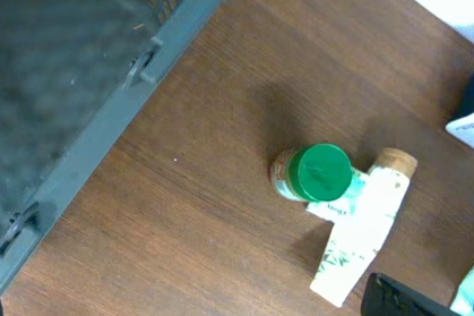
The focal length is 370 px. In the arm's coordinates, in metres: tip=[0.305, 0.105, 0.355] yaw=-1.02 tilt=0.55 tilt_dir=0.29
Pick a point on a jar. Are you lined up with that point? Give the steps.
Jar: at (310, 170)
Where the gripper would land: (136, 213)
Gap right in the picture ≈ 0.187 m
Gap up in the picture ≈ 0.052 m
Picture right, in the arm's axes = (cos(yaw), sin(yaw)) = (cos(-1.02), sin(-1.02)) = (0.523, -0.852)
Picture up, in the arm's axes = (-sin(yaw), cos(yaw)) = (0.852, 0.523)
Move = gap right × picture right + gap up × picture up = 0.187 × (0.523, -0.852) + 0.052 × (0.852, 0.523) = (0.142, -0.132) m
Target = tip + move = (0.305, 0.105) + (0.142, -0.132) = (0.447, -0.027) m
Distance to move = √(0.142² + (-0.132)²) = 0.194 m
Lined up (within 0.02 m)? 0.194 ≥ 0.02, so no
